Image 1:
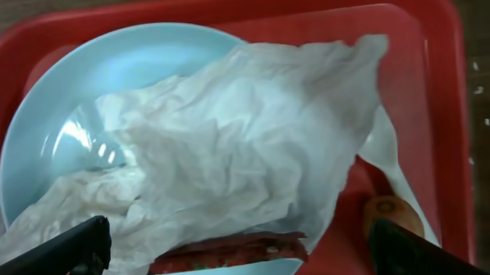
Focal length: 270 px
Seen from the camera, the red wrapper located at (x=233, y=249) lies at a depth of 5.7 inches.
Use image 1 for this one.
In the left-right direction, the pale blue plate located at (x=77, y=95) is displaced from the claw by 3.7 inches to the left.
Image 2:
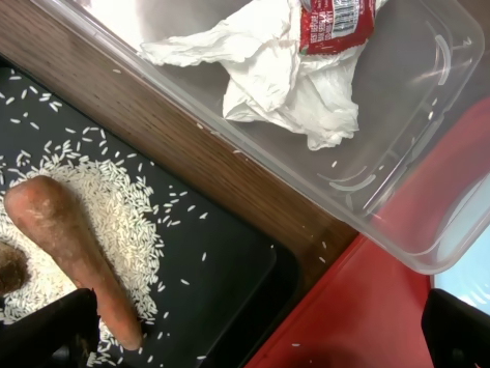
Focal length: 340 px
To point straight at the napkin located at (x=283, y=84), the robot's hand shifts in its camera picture up.
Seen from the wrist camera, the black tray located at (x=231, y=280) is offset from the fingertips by 1.0 inches to the left.
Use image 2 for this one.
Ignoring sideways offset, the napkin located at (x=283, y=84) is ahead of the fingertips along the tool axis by 5.9 inches.
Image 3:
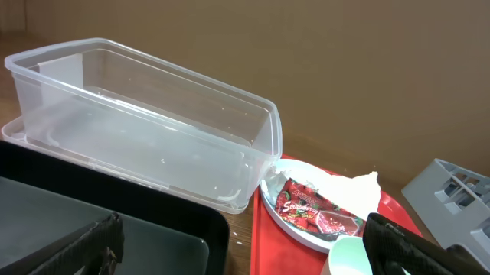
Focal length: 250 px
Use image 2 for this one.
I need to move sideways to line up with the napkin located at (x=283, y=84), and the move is 0.5 inches to the right.
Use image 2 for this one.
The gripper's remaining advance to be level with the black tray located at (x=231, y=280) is 5.6 inches.
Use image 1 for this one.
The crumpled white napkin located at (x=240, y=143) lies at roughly 6.2 inches from the camera.
